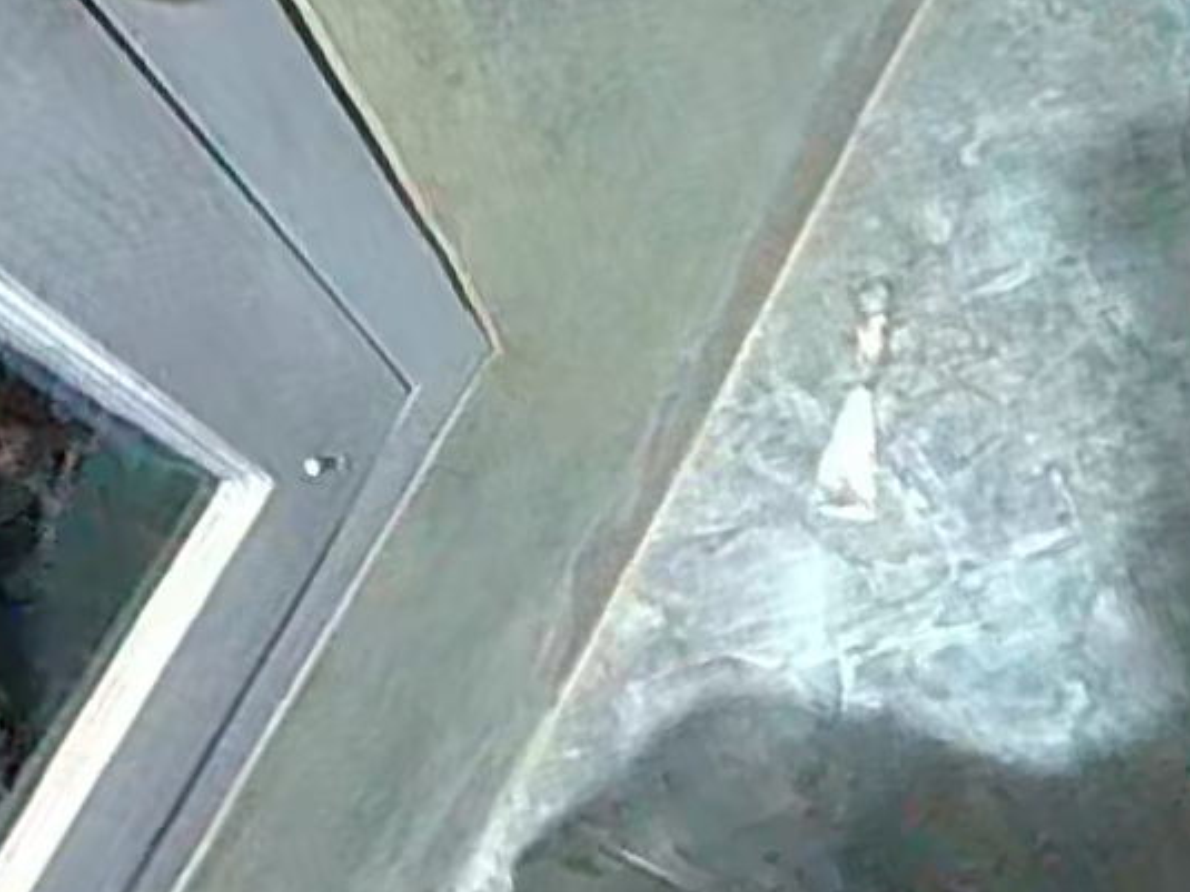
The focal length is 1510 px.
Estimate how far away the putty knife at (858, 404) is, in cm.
109.3
